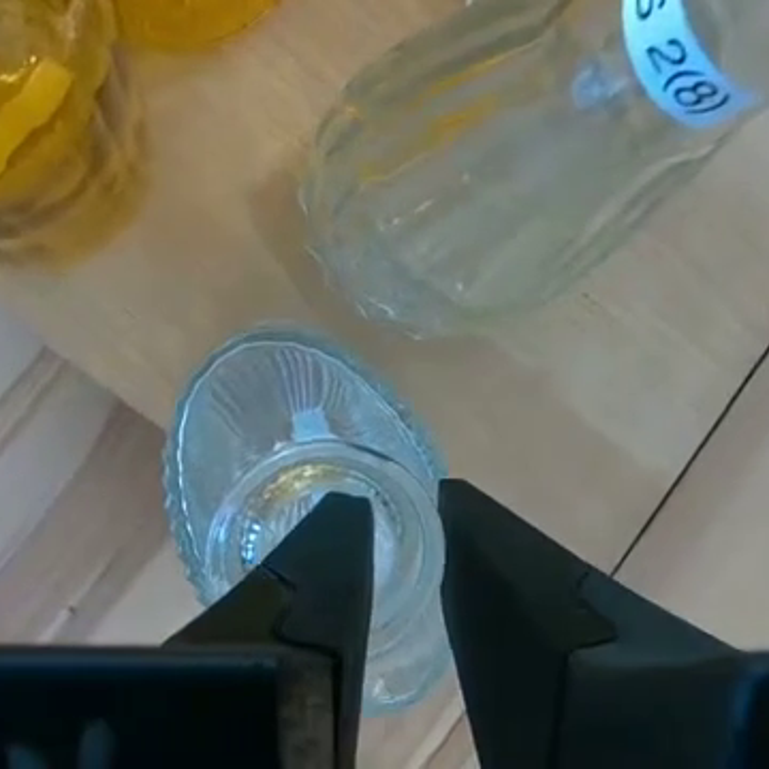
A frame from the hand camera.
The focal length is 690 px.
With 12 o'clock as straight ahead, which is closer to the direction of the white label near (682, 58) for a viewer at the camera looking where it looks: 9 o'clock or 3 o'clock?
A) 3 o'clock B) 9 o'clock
A) 3 o'clock

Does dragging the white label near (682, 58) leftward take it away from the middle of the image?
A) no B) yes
A) no

